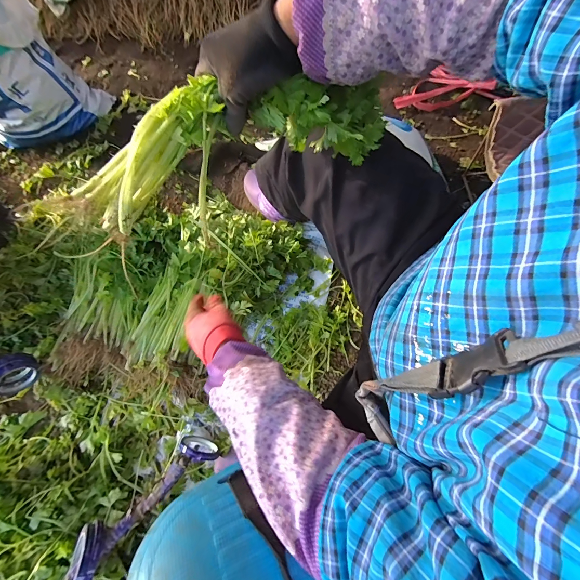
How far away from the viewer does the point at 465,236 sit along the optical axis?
20.9 cm

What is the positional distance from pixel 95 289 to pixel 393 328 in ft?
2.69

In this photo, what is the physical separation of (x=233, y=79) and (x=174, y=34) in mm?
1408

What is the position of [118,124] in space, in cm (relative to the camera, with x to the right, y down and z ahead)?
(-68.1, -65.7, 115.9)

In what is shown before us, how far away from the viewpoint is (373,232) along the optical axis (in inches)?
17.42

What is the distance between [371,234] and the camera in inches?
17.50

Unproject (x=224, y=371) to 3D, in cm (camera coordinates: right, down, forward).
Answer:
(-7.9, 9.9, 35.3)

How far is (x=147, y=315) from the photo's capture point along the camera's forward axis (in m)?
0.72

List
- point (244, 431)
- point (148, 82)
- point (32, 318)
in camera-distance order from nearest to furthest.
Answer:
point (244, 431)
point (32, 318)
point (148, 82)

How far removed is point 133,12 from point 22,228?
1046 millimetres

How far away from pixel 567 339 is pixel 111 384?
92.5cm

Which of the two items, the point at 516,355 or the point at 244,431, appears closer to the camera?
the point at 516,355

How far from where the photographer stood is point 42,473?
690 mm

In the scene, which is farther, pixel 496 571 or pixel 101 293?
pixel 101 293

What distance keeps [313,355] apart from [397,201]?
45.0 centimetres

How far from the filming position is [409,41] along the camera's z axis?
255 millimetres

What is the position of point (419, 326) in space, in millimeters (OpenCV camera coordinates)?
(106, 30, 239)

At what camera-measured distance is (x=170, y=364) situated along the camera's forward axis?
679 millimetres

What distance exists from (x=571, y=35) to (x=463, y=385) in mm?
227

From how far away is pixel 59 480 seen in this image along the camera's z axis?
0.66m

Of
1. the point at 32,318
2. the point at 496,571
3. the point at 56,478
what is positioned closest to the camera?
the point at 496,571

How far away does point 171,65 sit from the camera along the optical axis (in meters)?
1.25
